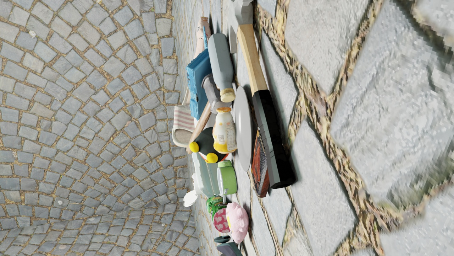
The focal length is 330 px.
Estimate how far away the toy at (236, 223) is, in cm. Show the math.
Opposite edges: (230, 202), (240, 243)
Actual span parallel to the image plane ≈ 10.3 cm
Span in pixels = √((240 - 230)² + (243 - 202)²) = 42 px
Distance = focal length × actual span / span in pixels = 330 × 10.3 / 42 = 80.9 cm
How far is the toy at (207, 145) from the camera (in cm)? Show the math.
Opposite edges: (203, 130), (221, 161)
Actual span parallel to the image plane ≈ 9.8 cm
Span in pixels = √((221 - 203)² + (161 - 130)²) = 36 px
Distance = focal length × actual span / span in pixels = 330 × 9.8 / 36 = 89.8 cm
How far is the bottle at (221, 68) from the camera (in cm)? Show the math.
Opposite edges: (215, 33), (229, 102)
Actual span parallel to the image plane ≈ 16.7 cm
Span in pixels = √((229 - 215)² + (102 - 33)²) = 70 px
Distance = focal length × actual span / span in pixels = 330 × 16.7 / 70 = 78.7 cm
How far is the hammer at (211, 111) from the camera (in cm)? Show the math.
Opposite edges: (208, 74), (194, 139)
Actual span parallel to the image plane ≈ 19.1 cm
Span in pixels = √((208 - 194)² + (139 - 74)²) = 66 px
Distance = focal length × actual span / span in pixels = 330 × 19.1 / 66 = 95.5 cm
